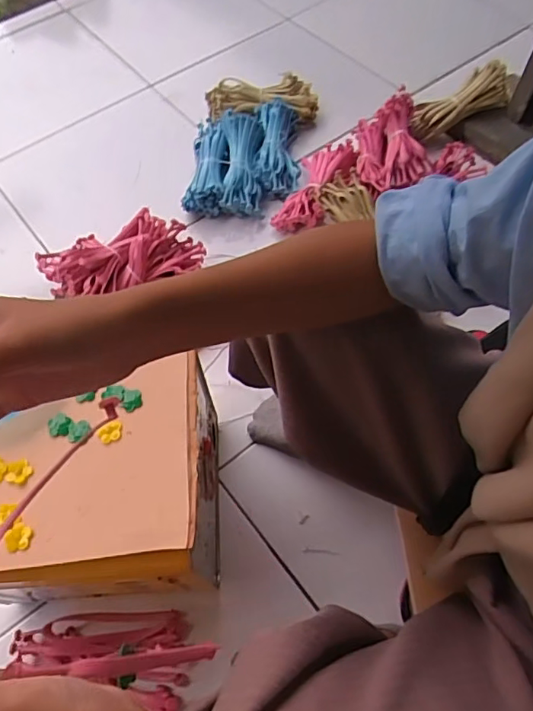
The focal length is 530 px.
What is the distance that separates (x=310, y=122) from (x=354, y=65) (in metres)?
0.412

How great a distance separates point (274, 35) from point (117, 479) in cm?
109.4

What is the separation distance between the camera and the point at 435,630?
41.5cm

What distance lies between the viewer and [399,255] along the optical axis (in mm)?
340

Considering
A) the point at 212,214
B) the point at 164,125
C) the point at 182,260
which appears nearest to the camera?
the point at 182,260

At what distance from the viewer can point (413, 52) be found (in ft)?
4.253

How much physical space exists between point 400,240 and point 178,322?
0.151 meters

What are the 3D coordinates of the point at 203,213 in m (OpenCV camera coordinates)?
(-0.109, -0.247, 0.919)

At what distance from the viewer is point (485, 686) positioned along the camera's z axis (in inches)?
14.36

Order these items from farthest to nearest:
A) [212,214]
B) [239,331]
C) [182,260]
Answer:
[212,214] > [182,260] > [239,331]

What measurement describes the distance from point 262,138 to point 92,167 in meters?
0.379

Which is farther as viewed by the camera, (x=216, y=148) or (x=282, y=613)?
(x=216, y=148)

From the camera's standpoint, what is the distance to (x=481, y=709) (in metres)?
0.349

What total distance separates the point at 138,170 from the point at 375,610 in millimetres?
947

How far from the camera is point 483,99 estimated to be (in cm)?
94.4

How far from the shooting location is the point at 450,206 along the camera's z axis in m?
0.324

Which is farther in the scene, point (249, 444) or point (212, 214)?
point (212, 214)

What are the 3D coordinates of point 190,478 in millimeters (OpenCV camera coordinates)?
(-69, 113, 485)

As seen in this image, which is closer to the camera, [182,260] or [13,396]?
[13,396]

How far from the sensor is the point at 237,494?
71.2cm

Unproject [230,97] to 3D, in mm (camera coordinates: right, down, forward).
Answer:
(-70, -496, 1016)

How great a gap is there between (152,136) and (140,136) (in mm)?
25

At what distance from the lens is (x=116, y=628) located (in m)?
0.633
